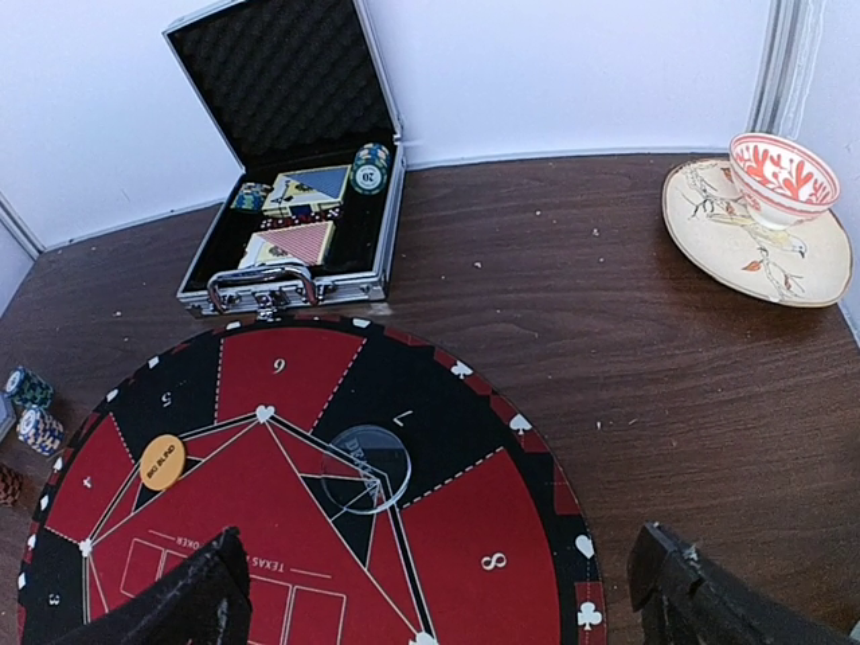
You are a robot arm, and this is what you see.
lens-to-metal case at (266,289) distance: 37.3 centimetres
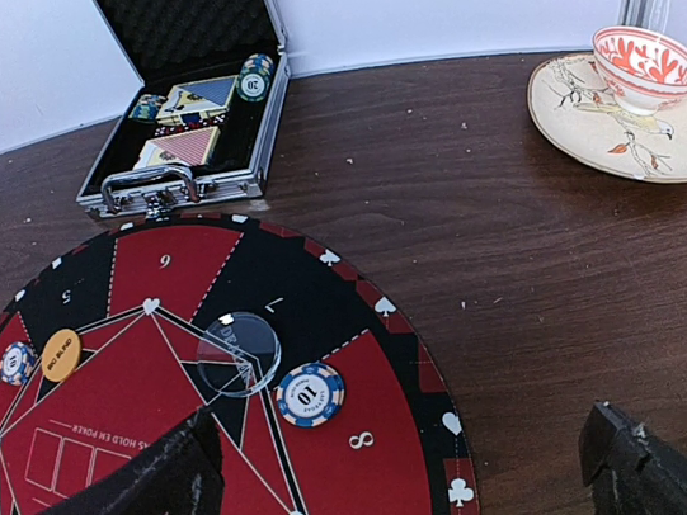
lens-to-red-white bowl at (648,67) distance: 38.6 centimetres
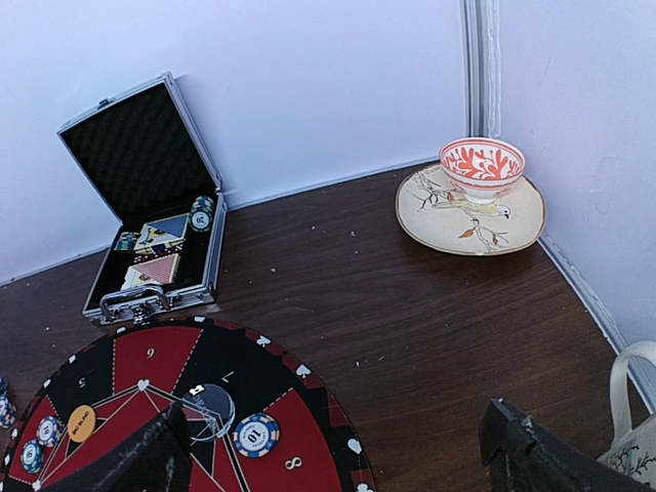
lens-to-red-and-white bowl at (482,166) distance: 45.5 centimetres
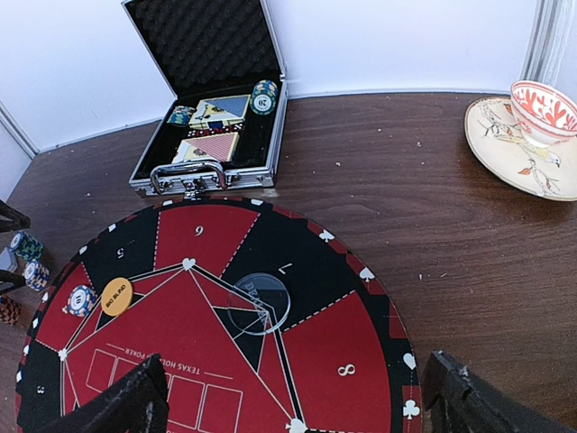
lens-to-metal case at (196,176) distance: 36.0 centimetres
